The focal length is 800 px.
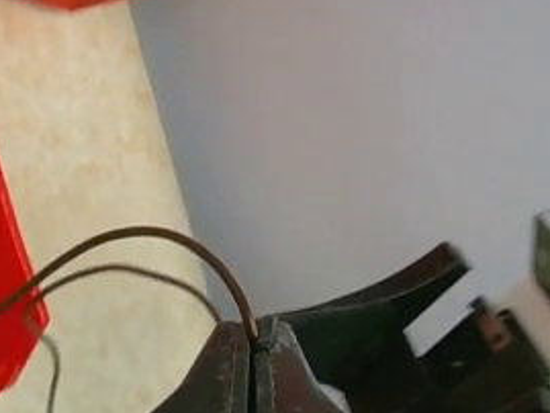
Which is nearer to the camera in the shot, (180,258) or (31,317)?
(31,317)

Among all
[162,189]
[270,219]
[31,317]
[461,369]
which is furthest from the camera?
[270,219]

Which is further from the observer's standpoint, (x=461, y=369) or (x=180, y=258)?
(x=180, y=258)

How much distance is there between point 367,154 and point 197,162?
200 millimetres

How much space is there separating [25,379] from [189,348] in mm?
243

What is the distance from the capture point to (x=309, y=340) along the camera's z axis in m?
0.405

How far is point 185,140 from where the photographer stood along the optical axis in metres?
0.924

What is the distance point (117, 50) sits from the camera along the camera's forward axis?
2.691 feet

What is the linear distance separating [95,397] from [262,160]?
34.4 centimetres

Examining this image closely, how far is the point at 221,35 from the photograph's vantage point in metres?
0.895

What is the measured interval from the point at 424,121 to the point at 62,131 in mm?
365

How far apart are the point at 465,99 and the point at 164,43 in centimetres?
34.3

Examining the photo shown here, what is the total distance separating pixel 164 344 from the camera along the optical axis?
77.9 cm

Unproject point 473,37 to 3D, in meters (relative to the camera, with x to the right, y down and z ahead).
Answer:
(0.196, -0.166, 0.804)

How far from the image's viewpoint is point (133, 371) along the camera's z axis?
28.46 inches

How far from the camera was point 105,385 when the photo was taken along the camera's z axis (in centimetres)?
68.1

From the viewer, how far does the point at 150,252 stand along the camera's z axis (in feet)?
2.601

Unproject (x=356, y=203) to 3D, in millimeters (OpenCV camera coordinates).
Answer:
(87, -3, 868)

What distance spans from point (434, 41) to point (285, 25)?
16.1cm

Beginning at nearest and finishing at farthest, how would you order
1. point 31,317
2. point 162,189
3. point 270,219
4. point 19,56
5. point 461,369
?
point 461,369 → point 31,317 → point 19,56 → point 162,189 → point 270,219

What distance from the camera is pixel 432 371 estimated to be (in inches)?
15.95

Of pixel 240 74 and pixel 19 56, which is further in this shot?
pixel 240 74

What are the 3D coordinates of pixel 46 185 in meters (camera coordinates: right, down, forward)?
(-0.194, -0.018, 0.672)
